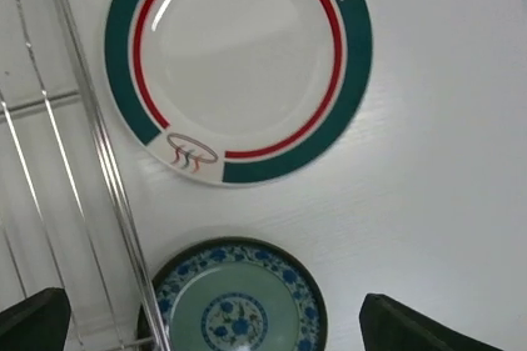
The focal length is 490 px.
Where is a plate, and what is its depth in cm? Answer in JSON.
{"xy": [239, 26], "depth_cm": 37.6}
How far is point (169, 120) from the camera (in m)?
0.380
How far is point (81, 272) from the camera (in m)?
0.393
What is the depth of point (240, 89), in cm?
38.2
